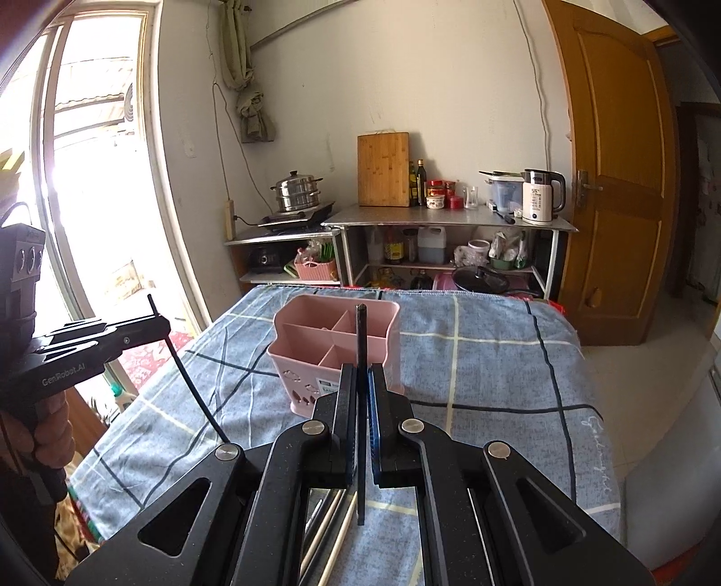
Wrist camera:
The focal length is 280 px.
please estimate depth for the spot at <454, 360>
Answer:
1.4 feet
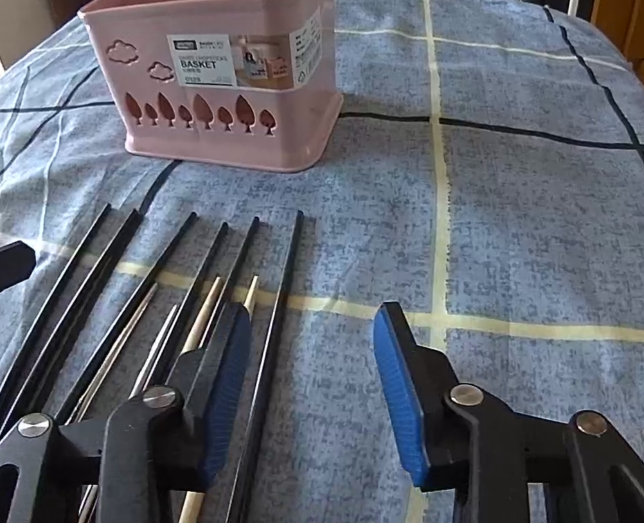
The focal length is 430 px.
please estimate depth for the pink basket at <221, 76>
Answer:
0.7 feet
